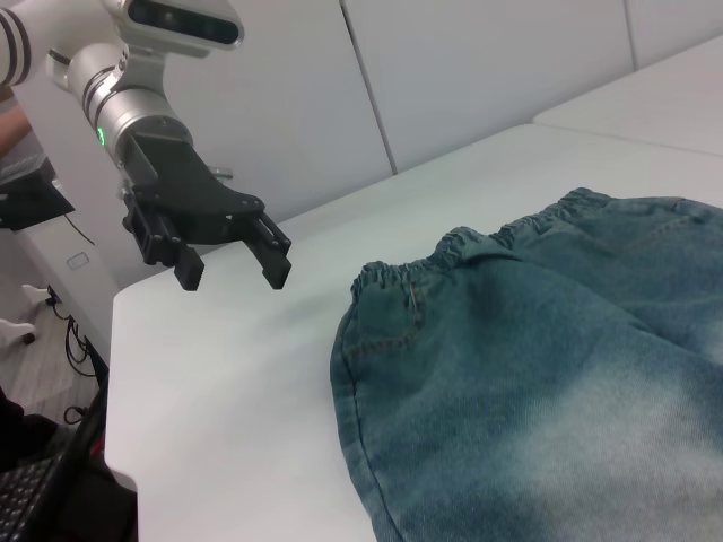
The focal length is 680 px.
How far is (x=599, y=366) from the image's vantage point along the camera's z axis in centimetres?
38.7

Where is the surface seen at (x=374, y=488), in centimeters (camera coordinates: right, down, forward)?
(0.3, 11.4, 36.3)

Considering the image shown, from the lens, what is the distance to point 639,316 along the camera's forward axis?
43.4 centimetres

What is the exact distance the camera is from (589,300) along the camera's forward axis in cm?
43.6

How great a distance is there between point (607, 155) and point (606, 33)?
11.85 inches

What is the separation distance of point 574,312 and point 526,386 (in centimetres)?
6.4

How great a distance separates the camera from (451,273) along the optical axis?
52.4 centimetres

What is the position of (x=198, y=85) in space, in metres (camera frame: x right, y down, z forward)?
(-0.197, -0.216, 0.792)

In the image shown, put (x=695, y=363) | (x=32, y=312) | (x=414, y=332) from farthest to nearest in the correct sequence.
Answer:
(x=32, y=312) > (x=414, y=332) > (x=695, y=363)

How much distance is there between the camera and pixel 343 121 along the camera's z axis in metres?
0.86

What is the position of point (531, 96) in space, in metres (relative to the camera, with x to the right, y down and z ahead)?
(0.220, -0.239, 0.934)

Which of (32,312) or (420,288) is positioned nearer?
(420,288)

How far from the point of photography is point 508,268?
0.49 m

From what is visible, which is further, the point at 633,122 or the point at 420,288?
the point at 633,122

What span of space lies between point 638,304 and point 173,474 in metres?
0.32

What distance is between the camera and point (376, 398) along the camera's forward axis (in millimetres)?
446

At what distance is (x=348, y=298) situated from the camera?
0.61 m

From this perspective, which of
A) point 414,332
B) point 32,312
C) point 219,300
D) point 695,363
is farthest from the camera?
point 32,312

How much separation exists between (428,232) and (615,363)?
1.093 ft

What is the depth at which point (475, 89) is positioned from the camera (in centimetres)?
90.2

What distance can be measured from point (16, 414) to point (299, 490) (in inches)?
74.87

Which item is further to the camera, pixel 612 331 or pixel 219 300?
pixel 219 300

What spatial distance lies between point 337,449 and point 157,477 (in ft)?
0.42
